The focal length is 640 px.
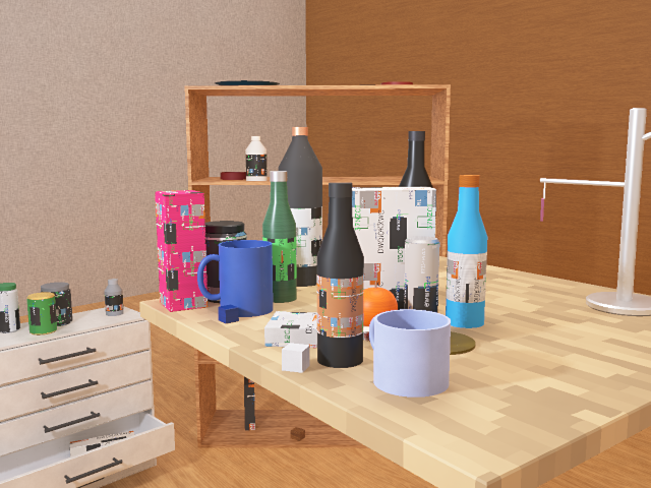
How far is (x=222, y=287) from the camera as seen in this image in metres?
1.047

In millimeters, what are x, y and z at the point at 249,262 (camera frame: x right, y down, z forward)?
(-122, 30, 1022)

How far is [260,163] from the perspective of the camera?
2.076 m

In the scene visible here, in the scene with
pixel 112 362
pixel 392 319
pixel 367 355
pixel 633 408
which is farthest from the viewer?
pixel 112 362

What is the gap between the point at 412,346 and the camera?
699 millimetres

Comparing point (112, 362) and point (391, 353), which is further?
point (112, 362)

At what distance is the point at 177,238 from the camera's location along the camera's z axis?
1.055 meters

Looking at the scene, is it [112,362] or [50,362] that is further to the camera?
[112,362]

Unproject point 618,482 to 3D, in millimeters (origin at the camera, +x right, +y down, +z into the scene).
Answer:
(912, 741, 1973)

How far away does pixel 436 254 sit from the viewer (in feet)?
3.186

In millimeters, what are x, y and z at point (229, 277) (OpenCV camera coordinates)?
(-156, 54, 1031)

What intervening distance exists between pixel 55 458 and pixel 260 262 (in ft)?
4.196

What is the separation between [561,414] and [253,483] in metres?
1.503

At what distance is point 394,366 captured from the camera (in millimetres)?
710

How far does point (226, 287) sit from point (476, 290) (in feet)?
1.306

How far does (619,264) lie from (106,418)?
1525 mm

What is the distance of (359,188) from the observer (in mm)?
1026

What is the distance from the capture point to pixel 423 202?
101.2cm

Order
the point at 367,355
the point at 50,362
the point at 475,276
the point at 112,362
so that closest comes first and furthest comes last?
the point at 367,355 → the point at 475,276 → the point at 50,362 → the point at 112,362

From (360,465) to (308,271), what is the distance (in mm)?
1077

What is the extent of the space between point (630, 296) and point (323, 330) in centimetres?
58.7

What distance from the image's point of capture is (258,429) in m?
2.319

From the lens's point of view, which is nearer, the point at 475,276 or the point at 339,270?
the point at 339,270
